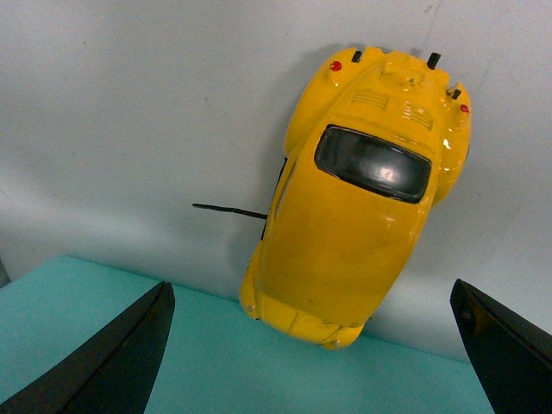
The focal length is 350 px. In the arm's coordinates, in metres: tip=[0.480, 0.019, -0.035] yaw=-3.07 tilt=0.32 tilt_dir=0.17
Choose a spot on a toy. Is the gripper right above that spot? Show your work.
Toy: pixel (376, 146)
Spot straight below the gripper: (305, 284)
Offset right in the image ≈ 0.012 m
Offset up in the image ≈ 0.044 m
Image right, in the arm's axes = (cos(yaw), sin(yaw)) = (cos(-3.07), sin(-3.07)) = (-0.997, -0.072)
Image up, in the arm's axes = (-sin(yaw), cos(yaw)) = (0.072, -0.997)
Move = offset right × image right + offset up × image up = 0.012 × (-0.997, -0.072) + 0.044 × (0.072, -0.997) = (-0.009, -0.045) m
New position = tip + move = (0.480, 0.019) + (-0.009, -0.045) = (0.471, -0.026) m
Length of the move = √((-0.009)² + (-0.045)²) = 0.046 m
Lined up (within 0.02 m)? 0.046 ≥ 0.02, so no
